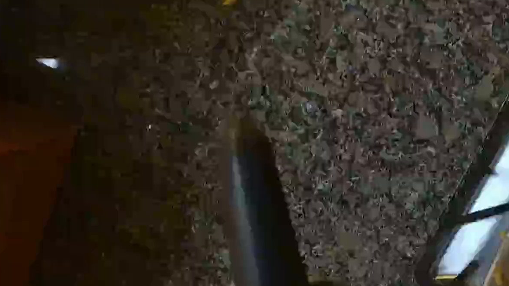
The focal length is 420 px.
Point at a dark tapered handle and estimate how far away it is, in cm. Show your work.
Pixel: (270, 275)
Edge pixels: (232, 271), (299, 254)
Span in pixels = sqrt((299 - 232)^2 + (271 - 254)^2) = 69 px
Real span ≈ 1.8 cm
Distance = focal length * real span / span in pixels = 420 * 1.8 / 69 = 11.0 cm
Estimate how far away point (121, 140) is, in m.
0.506
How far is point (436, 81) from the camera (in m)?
0.498
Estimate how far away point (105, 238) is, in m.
0.533
